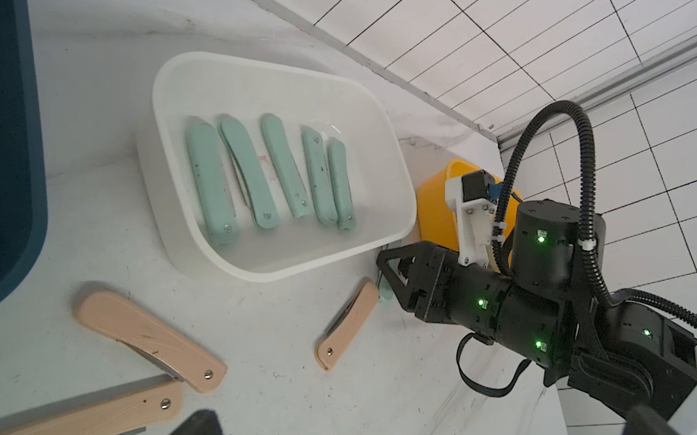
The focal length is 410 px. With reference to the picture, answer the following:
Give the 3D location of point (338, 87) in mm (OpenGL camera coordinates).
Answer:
(-7, 124, -420)

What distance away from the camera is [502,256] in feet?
1.13

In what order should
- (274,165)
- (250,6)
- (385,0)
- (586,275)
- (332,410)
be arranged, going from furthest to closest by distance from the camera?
1. (385,0)
2. (250,6)
3. (274,165)
4. (332,410)
5. (586,275)

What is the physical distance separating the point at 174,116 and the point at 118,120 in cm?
3.8

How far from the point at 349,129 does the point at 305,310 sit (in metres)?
0.19

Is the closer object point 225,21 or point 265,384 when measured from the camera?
point 265,384

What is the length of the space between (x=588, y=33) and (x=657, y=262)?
389mm

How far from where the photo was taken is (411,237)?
524mm

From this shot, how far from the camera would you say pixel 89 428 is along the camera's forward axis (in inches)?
10.18

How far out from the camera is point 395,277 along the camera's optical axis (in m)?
0.43

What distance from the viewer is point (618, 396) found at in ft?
0.88

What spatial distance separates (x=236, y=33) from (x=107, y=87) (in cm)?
14.4

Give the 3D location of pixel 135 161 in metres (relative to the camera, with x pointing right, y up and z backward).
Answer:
(-0.150, 0.039, -0.325)

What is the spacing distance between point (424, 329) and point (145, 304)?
301 millimetres

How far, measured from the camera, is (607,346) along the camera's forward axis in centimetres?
27.8

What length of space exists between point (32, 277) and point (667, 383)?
0.40m

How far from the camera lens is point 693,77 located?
0.64 m

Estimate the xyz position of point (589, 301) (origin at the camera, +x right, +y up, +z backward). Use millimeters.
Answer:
(177, -58, -281)

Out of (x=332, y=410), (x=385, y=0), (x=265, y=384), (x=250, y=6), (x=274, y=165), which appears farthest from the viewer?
(x=385, y=0)

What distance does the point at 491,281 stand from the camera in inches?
13.79

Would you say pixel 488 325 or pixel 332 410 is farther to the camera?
pixel 332 410

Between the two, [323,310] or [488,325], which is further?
[323,310]

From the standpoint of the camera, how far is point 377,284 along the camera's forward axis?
455 millimetres
